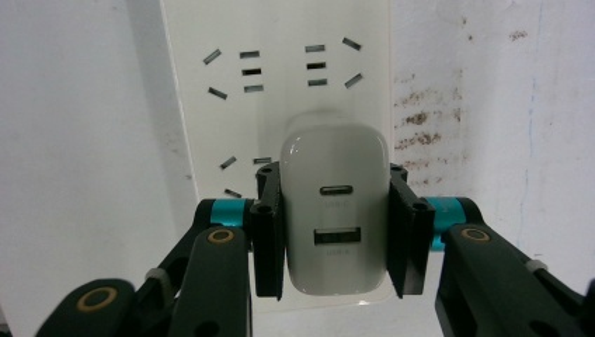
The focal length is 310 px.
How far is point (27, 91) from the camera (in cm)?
14.5
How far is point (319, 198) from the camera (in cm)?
8.3
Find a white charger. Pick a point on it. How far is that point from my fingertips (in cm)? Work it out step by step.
Where the fingertips would meet: at (321, 185), depth ≈ 11.2 cm
White charger: at (334, 211), depth ≈ 8.4 cm
Ahead = object depth − fingertip depth = 8.4 − 11.2 = -2.8 cm
Right of the fingertips ≈ 0.1 cm
Down from the fingertips ≈ 0.5 cm
Straight-line distance = √(ahead² + right² + down²) = √((-2.8)² + 0.1² + 0.5²) = 2.8 cm
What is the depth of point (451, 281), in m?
0.069
